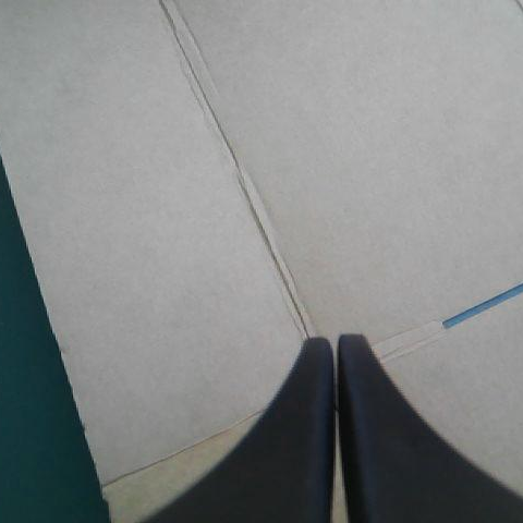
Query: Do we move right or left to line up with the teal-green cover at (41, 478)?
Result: Left.
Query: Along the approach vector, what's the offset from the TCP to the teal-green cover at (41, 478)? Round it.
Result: Approx. 0.09 m.
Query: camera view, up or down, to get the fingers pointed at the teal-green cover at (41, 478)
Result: Down.
